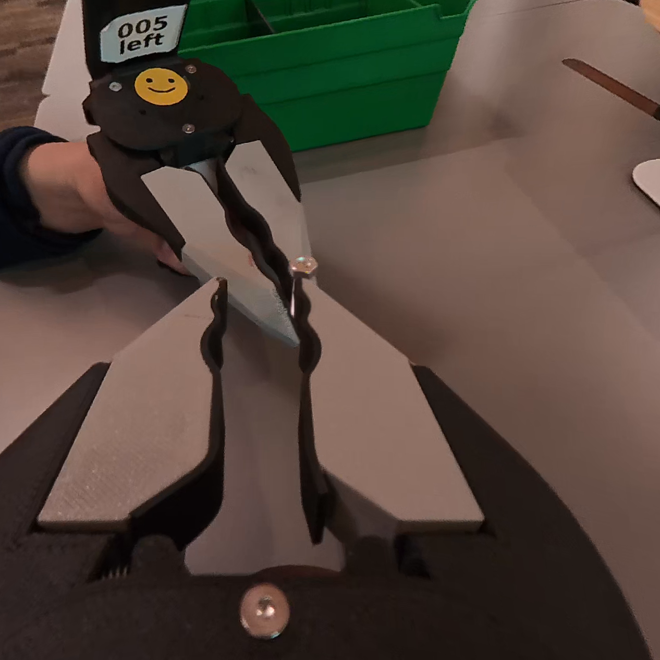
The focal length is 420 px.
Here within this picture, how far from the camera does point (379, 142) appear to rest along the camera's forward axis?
0.40m

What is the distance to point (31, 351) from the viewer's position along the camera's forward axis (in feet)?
0.80

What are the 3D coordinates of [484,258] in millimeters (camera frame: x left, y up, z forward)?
(-101, 51, 311)

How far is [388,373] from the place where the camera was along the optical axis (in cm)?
9.6

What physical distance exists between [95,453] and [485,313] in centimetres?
25.4

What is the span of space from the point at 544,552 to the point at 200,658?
4.9 cm

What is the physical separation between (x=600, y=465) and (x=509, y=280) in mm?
122

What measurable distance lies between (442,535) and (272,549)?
0.15 m

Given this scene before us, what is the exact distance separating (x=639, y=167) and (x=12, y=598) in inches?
17.99

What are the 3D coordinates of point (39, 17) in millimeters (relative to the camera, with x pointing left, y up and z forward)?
(2252, 2423, 2856)

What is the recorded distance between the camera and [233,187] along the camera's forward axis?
19.0cm

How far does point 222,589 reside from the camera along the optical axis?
51 millimetres

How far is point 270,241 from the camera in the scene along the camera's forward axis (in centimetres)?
18.5

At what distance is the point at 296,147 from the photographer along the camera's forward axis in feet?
1.25

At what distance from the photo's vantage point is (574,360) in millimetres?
263

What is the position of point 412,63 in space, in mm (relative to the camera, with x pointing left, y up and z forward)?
(-62, 219, 355)

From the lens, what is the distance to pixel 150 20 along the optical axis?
0.17 meters
